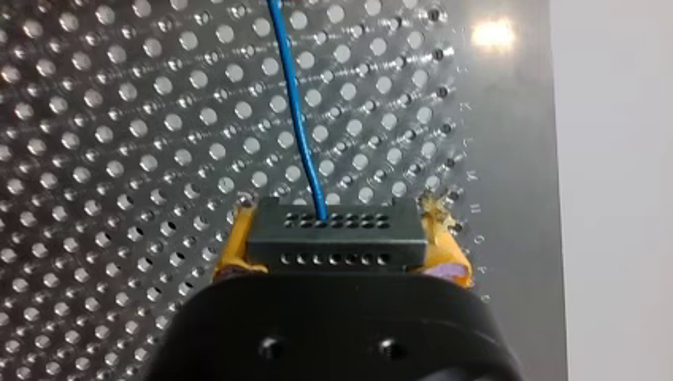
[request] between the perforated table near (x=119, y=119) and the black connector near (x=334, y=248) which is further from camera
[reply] perforated table
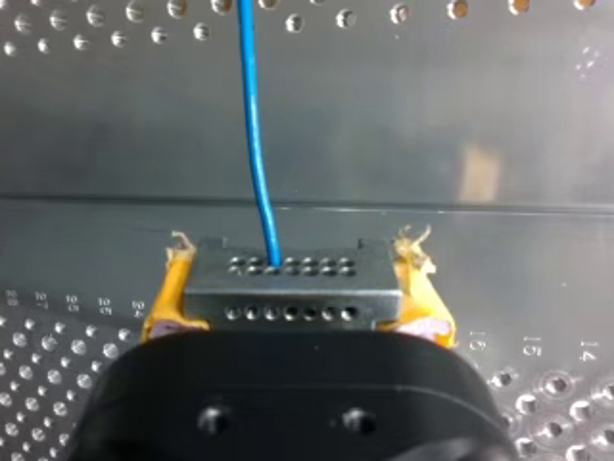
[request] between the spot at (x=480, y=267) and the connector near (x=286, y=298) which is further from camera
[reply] spot at (x=480, y=267)
